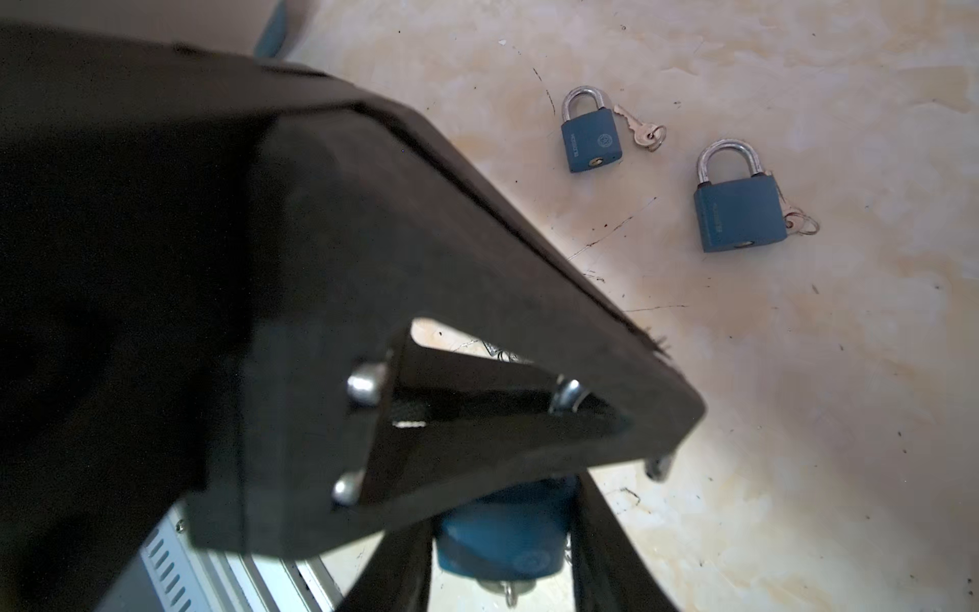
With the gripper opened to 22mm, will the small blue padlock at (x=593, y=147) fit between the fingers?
no

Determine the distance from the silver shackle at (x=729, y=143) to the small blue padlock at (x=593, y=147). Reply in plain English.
About 91mm apart.

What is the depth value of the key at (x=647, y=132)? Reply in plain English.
Around 250mm.

